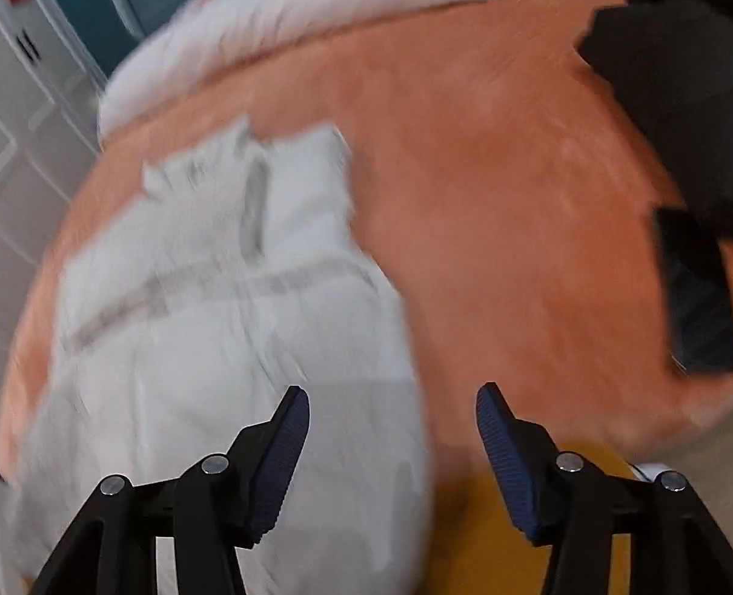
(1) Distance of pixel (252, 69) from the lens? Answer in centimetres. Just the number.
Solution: 82.0
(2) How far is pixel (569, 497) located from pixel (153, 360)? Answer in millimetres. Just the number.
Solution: 408
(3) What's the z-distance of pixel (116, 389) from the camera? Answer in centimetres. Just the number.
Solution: 35.7
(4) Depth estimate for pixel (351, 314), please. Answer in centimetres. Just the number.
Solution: 30.3
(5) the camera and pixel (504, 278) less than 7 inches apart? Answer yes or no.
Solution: no
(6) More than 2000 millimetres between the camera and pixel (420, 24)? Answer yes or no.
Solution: no
